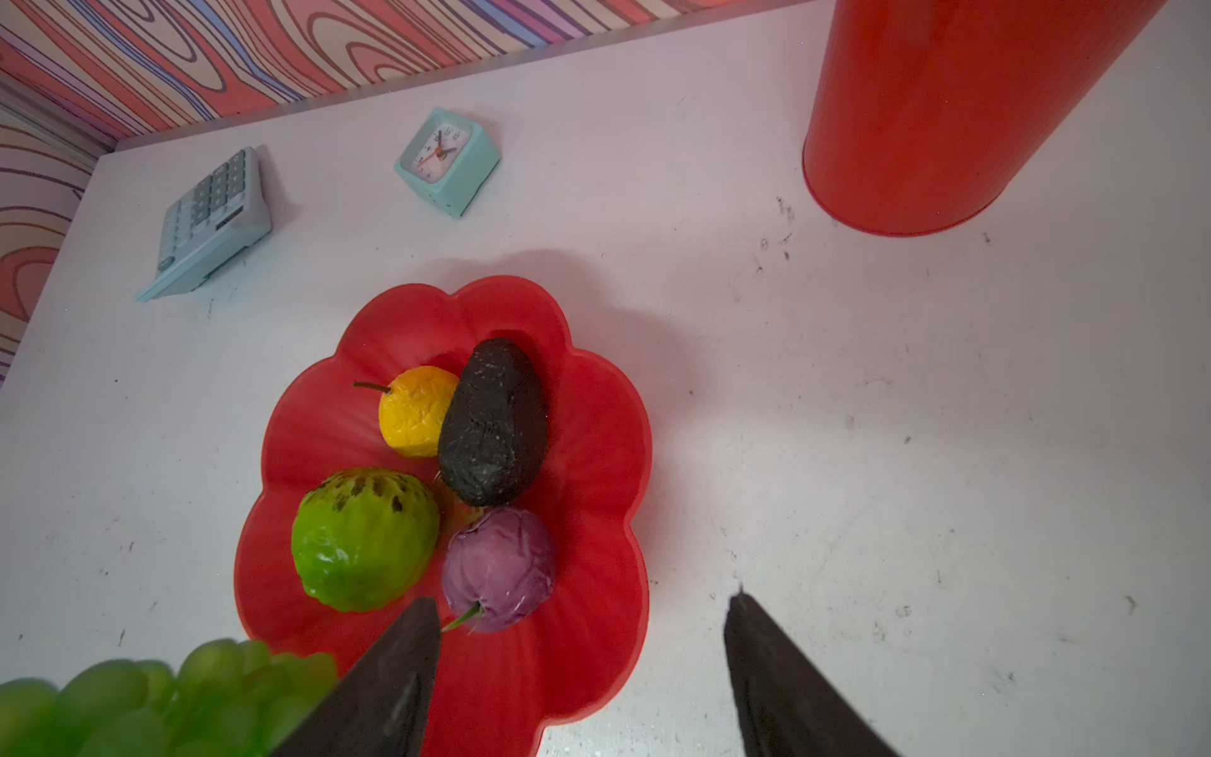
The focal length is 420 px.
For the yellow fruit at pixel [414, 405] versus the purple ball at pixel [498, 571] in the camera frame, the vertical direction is up.
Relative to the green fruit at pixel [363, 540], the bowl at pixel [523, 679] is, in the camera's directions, 7.9 cm right, 6.5 cm down and 0.1 cm forward.
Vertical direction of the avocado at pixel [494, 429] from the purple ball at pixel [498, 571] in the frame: up
